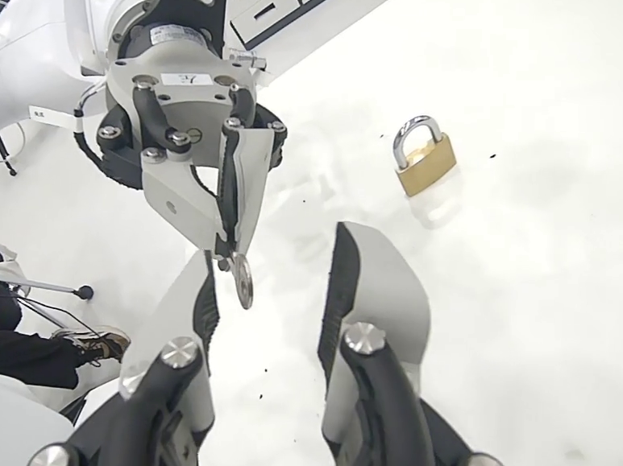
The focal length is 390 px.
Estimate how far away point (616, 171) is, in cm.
23.5
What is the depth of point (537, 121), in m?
0.281
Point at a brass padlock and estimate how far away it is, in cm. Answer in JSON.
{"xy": [429, 162], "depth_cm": 29.3}
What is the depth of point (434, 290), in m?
0.264
